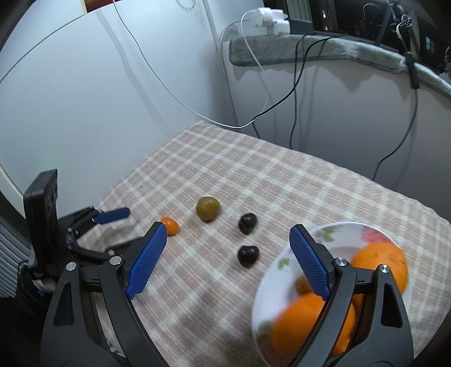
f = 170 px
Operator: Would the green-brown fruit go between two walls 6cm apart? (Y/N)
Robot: Y
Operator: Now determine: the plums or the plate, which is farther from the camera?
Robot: The plums
